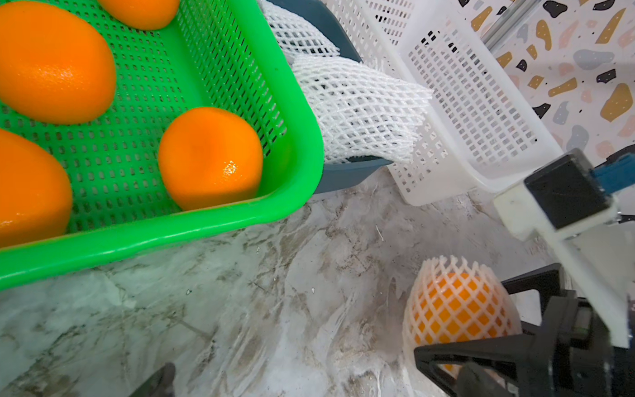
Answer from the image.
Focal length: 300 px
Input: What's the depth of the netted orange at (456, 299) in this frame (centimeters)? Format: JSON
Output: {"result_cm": 20.9}
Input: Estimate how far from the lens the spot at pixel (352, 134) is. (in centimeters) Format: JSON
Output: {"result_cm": 27.6}
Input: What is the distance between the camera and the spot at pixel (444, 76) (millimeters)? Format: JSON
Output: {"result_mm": 503}
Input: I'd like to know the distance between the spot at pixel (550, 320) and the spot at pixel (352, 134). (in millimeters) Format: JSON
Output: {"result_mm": 187}
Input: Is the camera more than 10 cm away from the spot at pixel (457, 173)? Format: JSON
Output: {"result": true}
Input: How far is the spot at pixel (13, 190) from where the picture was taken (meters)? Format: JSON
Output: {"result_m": 0.149}
